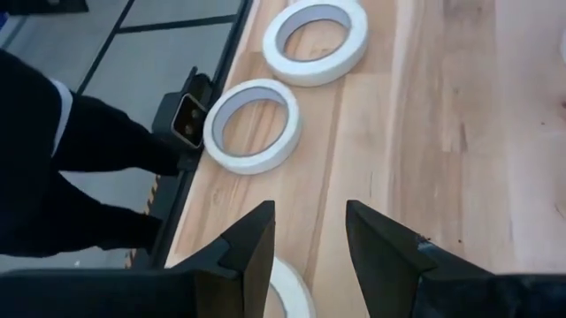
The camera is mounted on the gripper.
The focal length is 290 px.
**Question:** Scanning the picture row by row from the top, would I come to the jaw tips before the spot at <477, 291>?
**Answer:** yes

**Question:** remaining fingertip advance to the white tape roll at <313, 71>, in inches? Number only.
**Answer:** 8.0

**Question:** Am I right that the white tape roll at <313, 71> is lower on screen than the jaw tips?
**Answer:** no

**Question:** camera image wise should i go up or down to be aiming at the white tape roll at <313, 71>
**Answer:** up

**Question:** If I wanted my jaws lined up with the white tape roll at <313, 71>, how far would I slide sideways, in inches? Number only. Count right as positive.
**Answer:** +0.8

